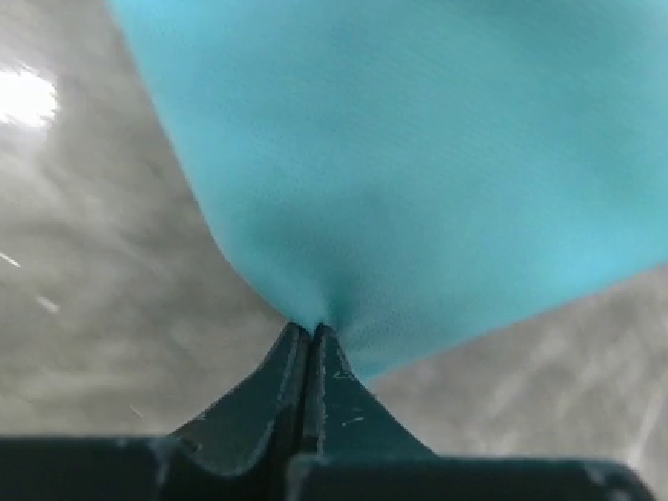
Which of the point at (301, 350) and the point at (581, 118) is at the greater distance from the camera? The point at (581, 118) is farther.
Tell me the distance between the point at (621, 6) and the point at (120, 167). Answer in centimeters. Approximately 12.5 centimetres.
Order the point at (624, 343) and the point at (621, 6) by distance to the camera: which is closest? That would be the point at (621, 6).
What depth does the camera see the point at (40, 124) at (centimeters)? About 13.7 centimetres from the camera.
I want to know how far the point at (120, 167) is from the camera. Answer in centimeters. That's 14.6 centimetres.
